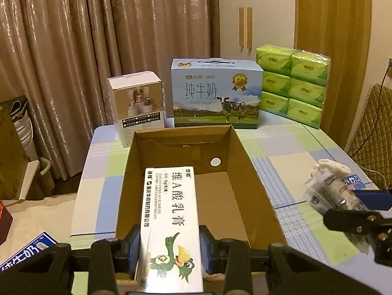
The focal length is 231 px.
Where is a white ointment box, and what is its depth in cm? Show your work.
Location: (168, 224)
Edges: (140, 231), (199, 229)
Apparent size = √((199 - 140)² + (231 - 229)²) = 59 px
Real size ≈ 3.7 cm
Depth = focal length × real size / apparent size = 231 × 3.7 / 59 = 14.5 cm
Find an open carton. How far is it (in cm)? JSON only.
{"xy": [242, 175], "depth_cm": 42.9}
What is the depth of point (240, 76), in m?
0.607
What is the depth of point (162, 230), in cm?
14.3
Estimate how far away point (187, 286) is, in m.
0.117
